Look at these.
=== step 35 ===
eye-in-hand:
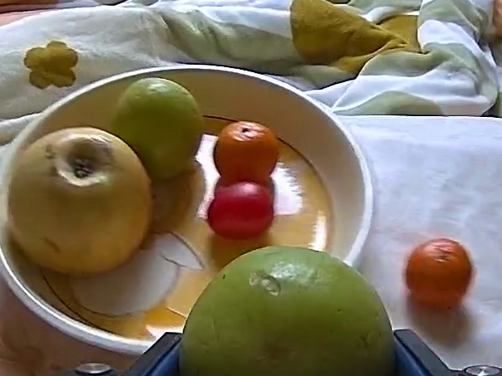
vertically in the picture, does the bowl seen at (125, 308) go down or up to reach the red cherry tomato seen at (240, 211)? up
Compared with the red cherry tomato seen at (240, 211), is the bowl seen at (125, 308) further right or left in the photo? left
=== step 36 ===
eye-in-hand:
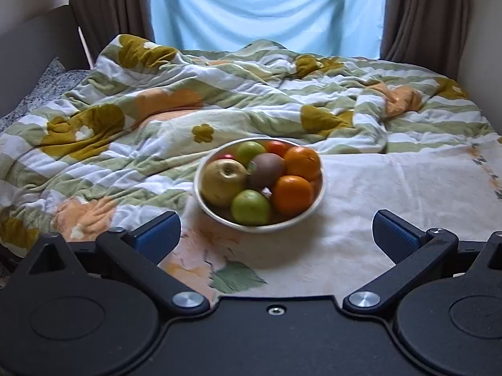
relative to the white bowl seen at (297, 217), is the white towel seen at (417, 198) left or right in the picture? right
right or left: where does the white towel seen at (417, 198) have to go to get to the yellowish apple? left
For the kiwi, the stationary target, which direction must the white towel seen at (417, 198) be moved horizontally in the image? left
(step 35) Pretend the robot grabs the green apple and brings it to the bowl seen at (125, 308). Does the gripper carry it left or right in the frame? left
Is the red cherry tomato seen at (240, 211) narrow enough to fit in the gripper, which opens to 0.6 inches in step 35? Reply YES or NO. NO
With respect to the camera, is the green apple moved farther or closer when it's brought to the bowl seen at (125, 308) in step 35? farther
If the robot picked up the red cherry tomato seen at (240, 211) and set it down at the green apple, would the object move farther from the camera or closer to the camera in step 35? closer
